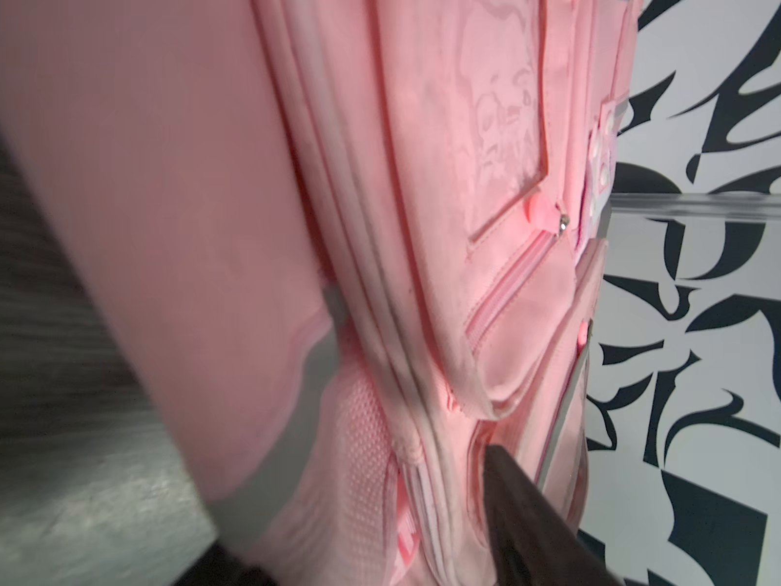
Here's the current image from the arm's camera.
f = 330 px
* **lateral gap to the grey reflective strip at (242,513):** 2.7 cm left
